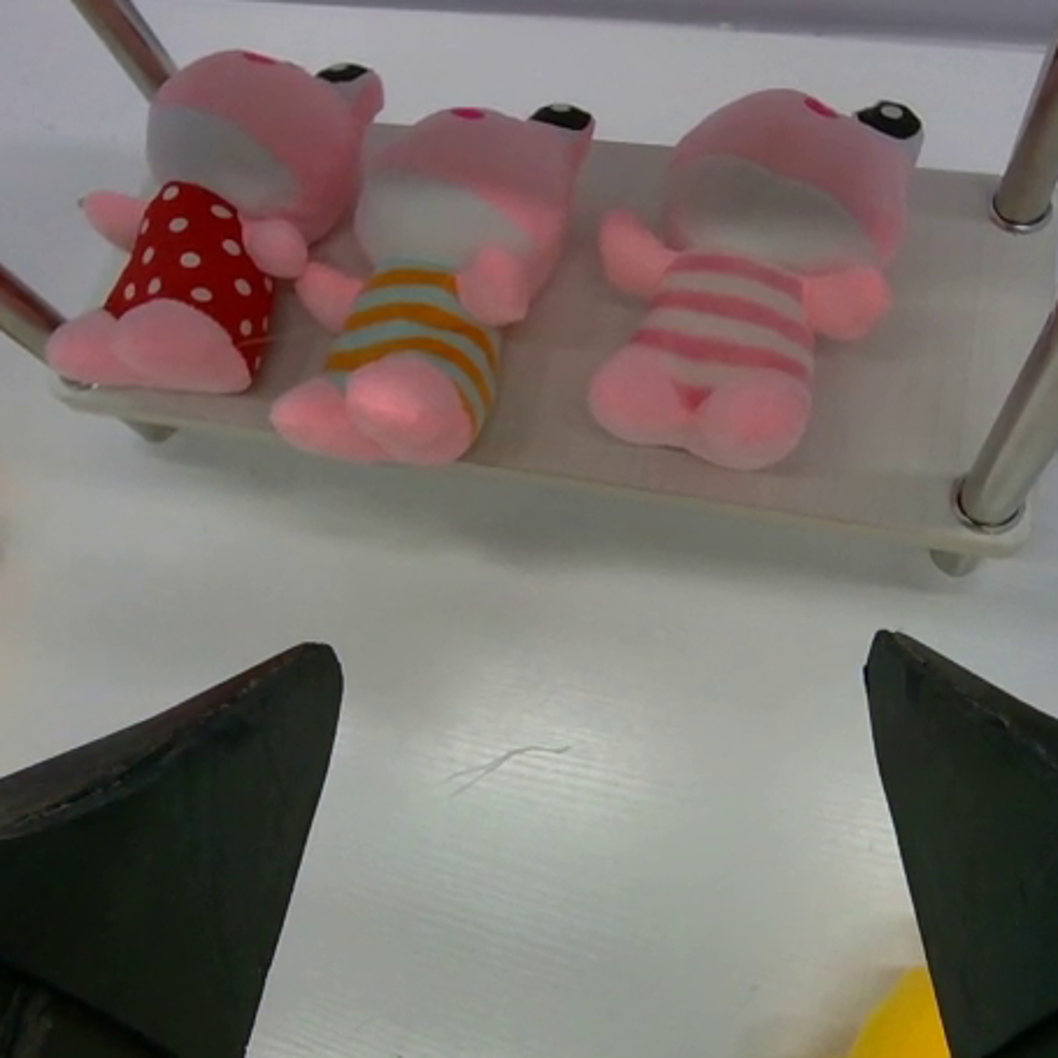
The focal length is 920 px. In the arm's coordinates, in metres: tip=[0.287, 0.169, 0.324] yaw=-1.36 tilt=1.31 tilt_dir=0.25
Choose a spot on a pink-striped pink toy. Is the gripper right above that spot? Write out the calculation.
Pink-striped pink toy: pixel (784, 191)
Spot straight below the gripper: (713, 854)
Gap right in the image ≈ 0.049 m
Gap up in the image ≈ 0.235 m
Image right, in the arm's axes = (cos(yaw), sin(yaw)) = (cos(-1.36), sin(-1.36)) = (0.209, -0.978)
Image up, in the arm's axes = (-sin(yaw), cos(yaw)) = (0.978, 0.209)
Move = gap right × image right + gap up × image up = 0.049 × (0.209, -0.978) + 0.235 × (0.978, 0.209) = (0.240, 0.001) m
Target = tip + move = (0.287, 0.169) + (0.240, 0.001) = (0.527, 0.170) m
Distance to move = √(0.240² + 0.001²) = 0.240 m
Lined up (within 0.02 m)? 0.240 ≥ 0.02, so no
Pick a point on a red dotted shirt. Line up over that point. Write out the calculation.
Red dotted shirt: pixel (191, 261)
Spot straight below the gripper: (713, 854)
Gap right in the image ≈ -0.213 m
Gap up in the image ≈ 0.242 m
Image right, in the arm's axes = (cos(yaw), sin(yaw)) = (cos(-1.36), sin(-1.36)) = (0.209, -0.978)
Image up, in the arm's axes = (-sin(yaw), cos(yaw)) = (0.978, 0.209)
Move = gap right × image right + gap up × image up = -0.213 × (0.209, -0.978) + 0.242 × (0.978, 0.209) = (0.192, 0.259) m
Target = tip + move = (0.287, 0.169) + (0.192, 0.259) = (0.479, 0.428) m
Distance to move = √(0.192² + 0.259²) = 0.322 m
Already lined up (within 0.02 m)? 0.322 ≥ 0.02, so no
